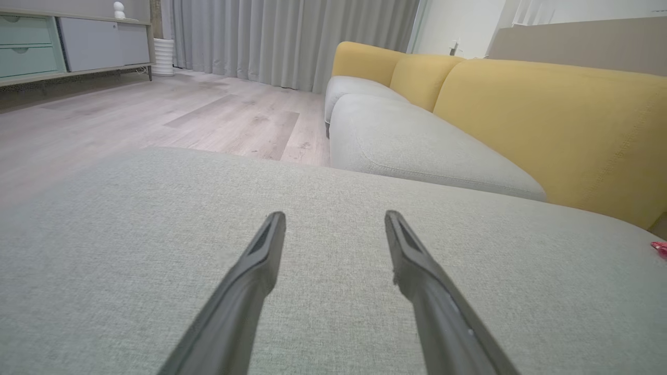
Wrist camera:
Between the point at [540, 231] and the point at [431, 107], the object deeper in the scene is the point at [431, 107].
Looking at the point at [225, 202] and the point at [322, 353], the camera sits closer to the point at [322, 353].
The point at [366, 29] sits 308.8 cm from the camera.
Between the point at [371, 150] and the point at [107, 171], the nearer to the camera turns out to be the point at [107, 171].
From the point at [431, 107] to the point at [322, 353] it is 173.9 cm.
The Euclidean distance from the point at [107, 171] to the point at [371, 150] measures 53.8 cm.
